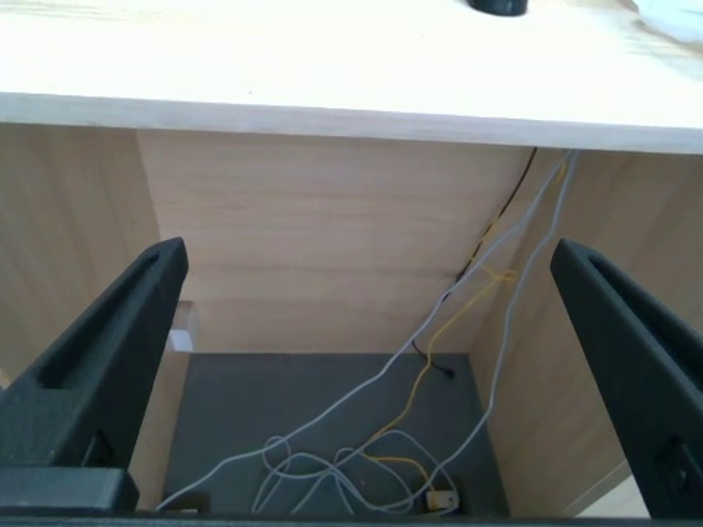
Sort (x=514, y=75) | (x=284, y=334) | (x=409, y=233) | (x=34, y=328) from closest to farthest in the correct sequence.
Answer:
1. (x=514, y=75)
2. (x=34, y=328)
3. (x=409, y=233)
4. (x=284, y=334)

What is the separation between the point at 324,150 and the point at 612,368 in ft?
2.52

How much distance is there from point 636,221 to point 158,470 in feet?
3.14

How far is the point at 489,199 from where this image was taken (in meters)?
0.93

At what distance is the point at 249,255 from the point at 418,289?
1.229ft

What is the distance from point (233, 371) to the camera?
1.18 m

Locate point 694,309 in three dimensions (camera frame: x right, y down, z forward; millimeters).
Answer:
(414, 56, 605)

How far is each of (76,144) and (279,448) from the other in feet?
2.47

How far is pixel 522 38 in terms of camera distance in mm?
365

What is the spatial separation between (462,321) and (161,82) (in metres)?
1.02

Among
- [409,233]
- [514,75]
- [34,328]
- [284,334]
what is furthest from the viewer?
[284,334]

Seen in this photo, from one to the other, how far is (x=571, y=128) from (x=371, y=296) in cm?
85.5

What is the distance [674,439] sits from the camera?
89mm

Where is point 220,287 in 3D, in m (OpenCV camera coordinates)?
(-0.281, 0.053, 1.046)

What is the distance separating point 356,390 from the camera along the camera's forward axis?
1169 millimetres

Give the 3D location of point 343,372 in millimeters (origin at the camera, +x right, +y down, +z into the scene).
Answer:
(-20, 268, 1202)

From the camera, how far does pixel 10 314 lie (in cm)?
44.6

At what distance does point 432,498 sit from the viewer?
1.03m

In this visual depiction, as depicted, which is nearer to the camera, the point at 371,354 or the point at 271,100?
the point at 271,100

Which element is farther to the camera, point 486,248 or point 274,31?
point 486,248

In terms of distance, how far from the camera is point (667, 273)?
0.65m

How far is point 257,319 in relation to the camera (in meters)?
1.13

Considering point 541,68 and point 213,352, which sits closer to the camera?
point 541,68
